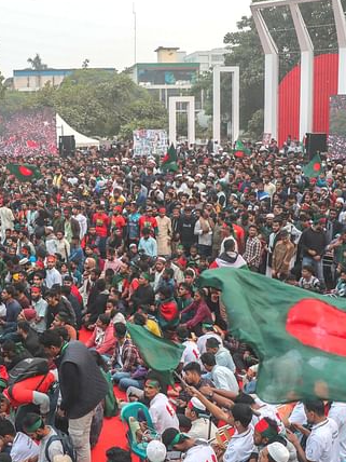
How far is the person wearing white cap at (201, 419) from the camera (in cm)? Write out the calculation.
Endpoints: (190, 397), (213, 440)
Actual span: about 44.1 cm
Span in the image = sqrt((213 - 190)^2 + (440 - 397)^2) = 49 px
Focal length: about 650 px
Distance from the camera = focal length * actual span / span in the image = 650 * 44.1 / 49 = 585.0 cm
